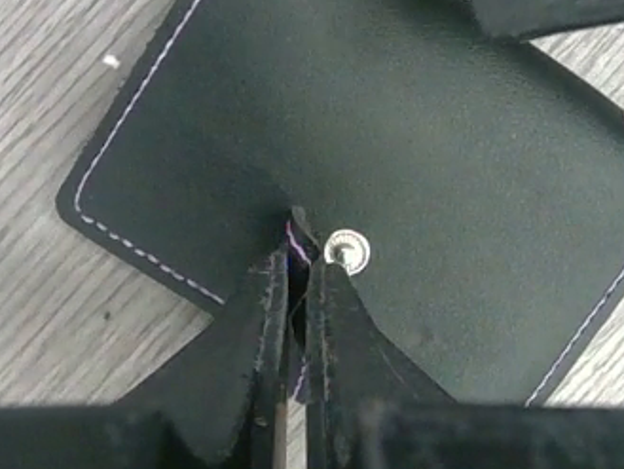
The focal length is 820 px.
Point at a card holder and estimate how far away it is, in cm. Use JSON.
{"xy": [321, 93], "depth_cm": 15.8}
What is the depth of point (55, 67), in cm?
16.5
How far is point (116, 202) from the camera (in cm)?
15.9
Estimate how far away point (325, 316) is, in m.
0.12
